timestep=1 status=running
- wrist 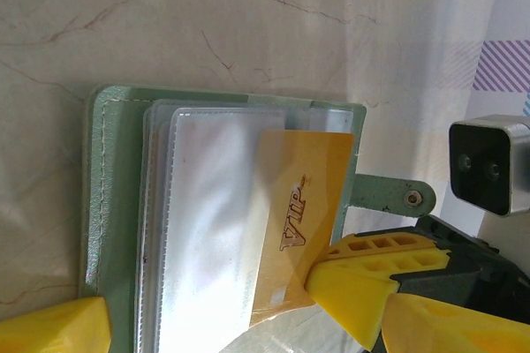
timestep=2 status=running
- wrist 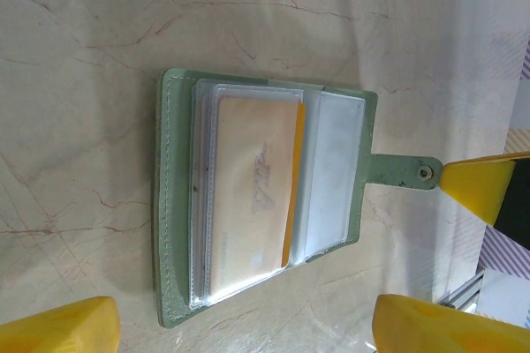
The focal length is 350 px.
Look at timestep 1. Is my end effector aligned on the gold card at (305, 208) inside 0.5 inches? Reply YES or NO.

NO

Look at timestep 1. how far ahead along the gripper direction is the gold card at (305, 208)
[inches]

The gold card at (305, 208): 2.3 inches.

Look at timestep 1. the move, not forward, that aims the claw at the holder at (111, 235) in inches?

1.4 inches to the left and 0.8 inches up in the end effector's frame.

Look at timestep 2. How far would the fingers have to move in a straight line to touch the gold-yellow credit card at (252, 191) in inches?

I estimate 2.7 inches.

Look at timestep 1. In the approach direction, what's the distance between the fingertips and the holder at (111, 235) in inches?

About 0.2 inches along the axis.

